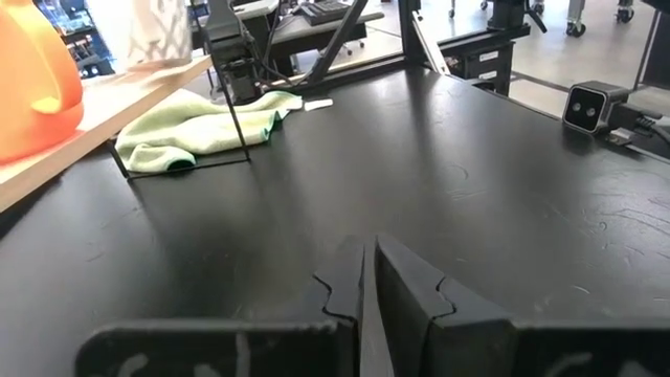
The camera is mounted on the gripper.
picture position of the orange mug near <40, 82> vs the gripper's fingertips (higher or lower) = higher
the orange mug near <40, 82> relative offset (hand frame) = 17.4 cm to the left, 4.9 cm up, 9.7 cm forward
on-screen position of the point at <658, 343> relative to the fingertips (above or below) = below
